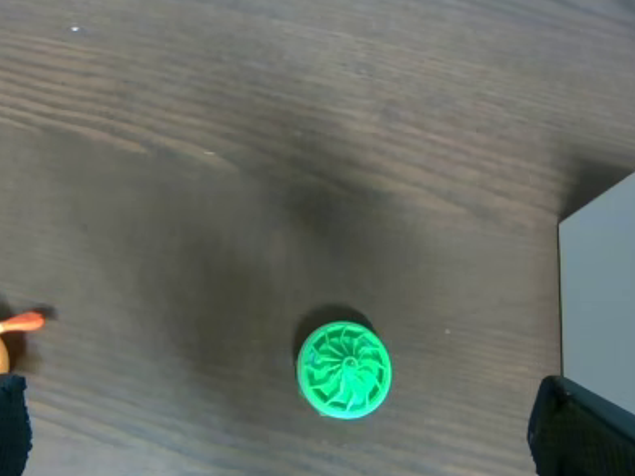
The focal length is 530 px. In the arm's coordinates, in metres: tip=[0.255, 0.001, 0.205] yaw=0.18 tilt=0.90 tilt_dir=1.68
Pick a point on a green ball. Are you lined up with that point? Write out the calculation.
Green ball: pixel (342, 357)
Spot straight below the gripper: (233, 443)
Error right in the picture ≈ 0.058 m
Error up in the picture ≈ 0.044 m
Picture right, in the arm's axes = (cos(yaw), sin(yaw)) = (cos(0.18), sin(0.18)) = (0.984, 0.179)
Picture up, in the arm's axes = (-sin(yaw), cos(yaw)) = (-0.179, 0.984)
Move = error right * picture right + error up * picture up = 0.058 * (0.984, 0.179) + 0.044 * (-0.179, 0.984) = (0.049, 0.054) m
Target = tip + move = (0.255, 0.001) + (0.049, 0.054) = (0.304, 0.055) m
Distance to move = sqrt(0.049^2 + 0.054^2) = 0.073 m
Lined up (within 0.02 m)? 0.073 >= 0.02, so no
